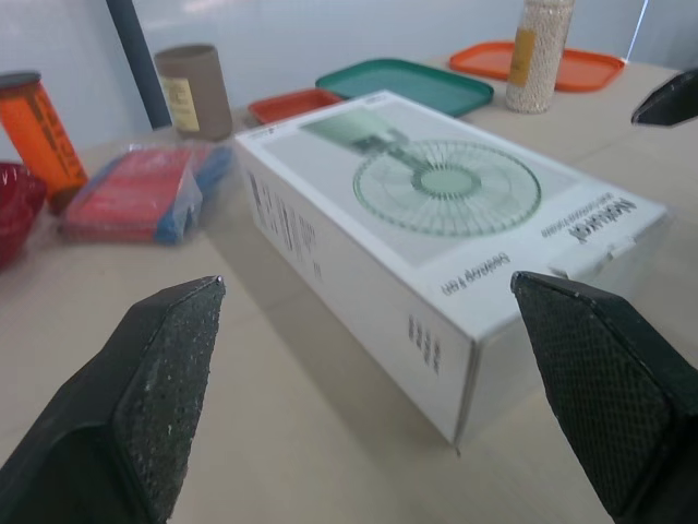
Prompt: What depth would a depth sensor at the camera report for the surface at <672, 116>?
A: 47.4 cm B: 23.7 cm
Response: B

Prompt: What depth would a depth sensor at the camera report for the surface at <435, 330>?
A: 18.7 cm B: 33.0 cm
Response: A

Prompt: What depth would a depth sensor at the camera report for the surface at <41, 231>?
A: 78.8 cm B: 38.5 cm
Response: B

